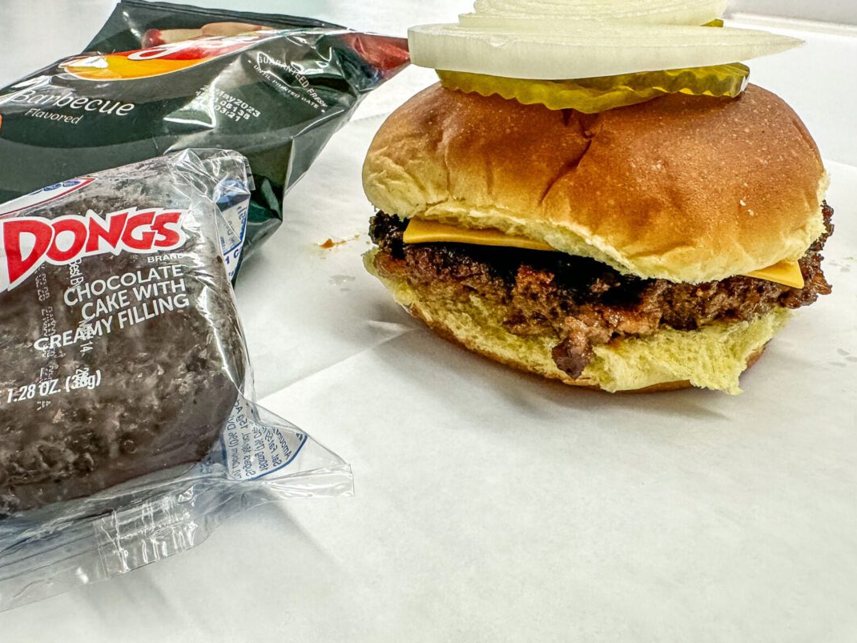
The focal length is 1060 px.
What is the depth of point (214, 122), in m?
0.27
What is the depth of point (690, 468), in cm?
21.2
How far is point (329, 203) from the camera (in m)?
0.32
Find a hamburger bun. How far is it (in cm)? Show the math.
Position in the image: (609, 179)
Opposite edges: (367, 162), (824, 192)
Size in the image = sqrt((824 - 367)^2 + (192 - 162)^2) = 458 px
Physical size: about 10.0 cm
Distance from the camera = focal length * physical size / size in the image = 1060 * 10.0 / 458 = 23.1 cm
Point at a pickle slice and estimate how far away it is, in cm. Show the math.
Position in the image: (603, 87)
Opposite edges: (446, 87), (746, 82)
Size in the image = sqrt((746 - 446)^2 + (87 - 82)^2) = 300 px
Physical size: about 6.5 cm
Distance from the camera = focal length * physical size / size in the image = 1060 * 6.5 / 300 = 23.0 cm
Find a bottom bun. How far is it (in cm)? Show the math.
Position in the image: (613, 357)
Opposite edges: (368, 270), (751, 364)
Size in the image = sqrt((751 - 368)^2 + (364 - 270)^2) = 394 px
Physical size: about 8.7 cm
Distance from the camera = focal length * physical size / size in the image = 1060 * 8.7 / 394 = 23.4 cm
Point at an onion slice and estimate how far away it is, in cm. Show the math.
Position in the image: (588, 50)
Opposite edges: (409, 54), (799, 43)
Size in the image = sqrt((799 - 409)^2 + (54 - 43)^2) = 390 px
Physical size: about 8.0 cm
Distance from the camera = focal length * physical size / size in the image = 1060 * 8.0 / 390 = 21.7 cm
